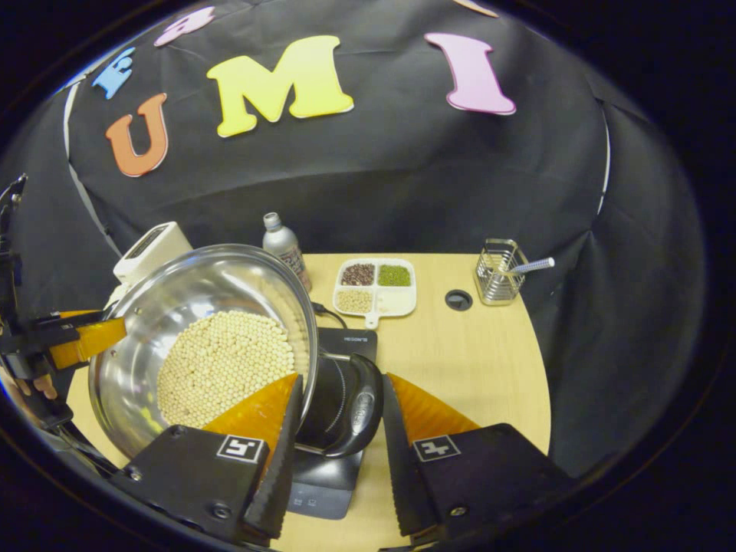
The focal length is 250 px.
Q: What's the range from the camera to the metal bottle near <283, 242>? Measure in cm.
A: 40.8 centimetres.
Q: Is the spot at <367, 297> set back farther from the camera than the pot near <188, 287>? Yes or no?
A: Yes.
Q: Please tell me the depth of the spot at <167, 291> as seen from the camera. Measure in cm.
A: 22.7 centimetres.
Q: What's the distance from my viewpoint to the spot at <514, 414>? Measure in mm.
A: 265 millimetres.
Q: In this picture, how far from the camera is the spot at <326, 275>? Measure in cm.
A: 54.6 centimetres.
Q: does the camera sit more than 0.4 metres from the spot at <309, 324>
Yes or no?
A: No.
